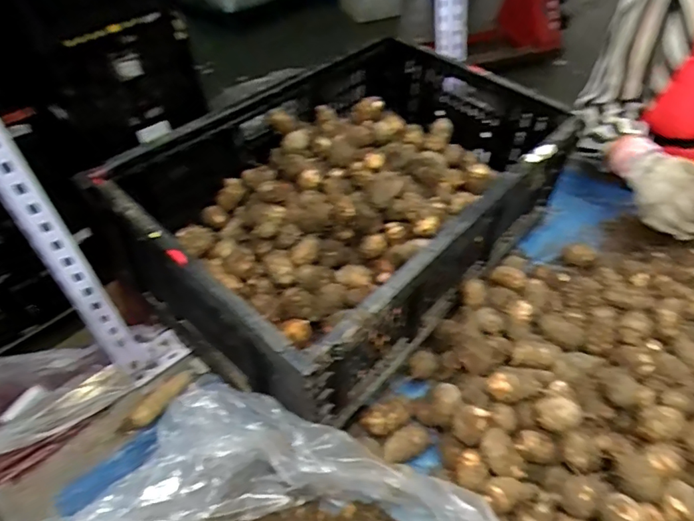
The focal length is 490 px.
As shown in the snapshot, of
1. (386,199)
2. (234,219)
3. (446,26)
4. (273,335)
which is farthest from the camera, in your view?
(446,26)

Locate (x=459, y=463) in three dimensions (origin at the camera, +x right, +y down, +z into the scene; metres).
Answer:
(0.124, 0.223, 0.537)

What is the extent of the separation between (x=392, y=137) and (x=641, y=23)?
1.382 ft

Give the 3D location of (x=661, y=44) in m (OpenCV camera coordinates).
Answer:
(0.493, -0.338, 0.750)

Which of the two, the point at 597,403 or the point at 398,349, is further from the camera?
the point at 398,349

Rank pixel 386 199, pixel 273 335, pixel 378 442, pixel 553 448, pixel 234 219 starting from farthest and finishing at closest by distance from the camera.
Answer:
pixel 234 219
pixel 386 199
pixel 378 442
pixel 553 448
pixel 273 335

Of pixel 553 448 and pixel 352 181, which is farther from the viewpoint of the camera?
pixel 352 181

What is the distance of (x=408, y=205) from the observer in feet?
2.361

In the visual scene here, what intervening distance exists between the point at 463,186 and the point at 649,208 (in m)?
0.279

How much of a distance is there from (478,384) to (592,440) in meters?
0.134

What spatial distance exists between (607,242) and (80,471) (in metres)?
0.859

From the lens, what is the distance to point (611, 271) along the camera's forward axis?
0.754 m

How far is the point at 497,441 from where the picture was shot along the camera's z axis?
547mm

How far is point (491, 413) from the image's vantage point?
54.5cm

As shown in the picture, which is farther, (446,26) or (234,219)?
(446,26)

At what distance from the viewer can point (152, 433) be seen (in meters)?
0.649

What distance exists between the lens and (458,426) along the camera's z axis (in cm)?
56.2

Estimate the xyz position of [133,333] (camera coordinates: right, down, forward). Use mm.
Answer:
(-331, 113, 784)

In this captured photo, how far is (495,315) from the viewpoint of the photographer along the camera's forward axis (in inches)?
26.86

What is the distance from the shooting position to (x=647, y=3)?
726 millimetres

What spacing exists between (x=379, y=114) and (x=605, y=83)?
399mm

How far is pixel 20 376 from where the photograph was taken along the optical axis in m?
0.842

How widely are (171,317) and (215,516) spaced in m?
0.311
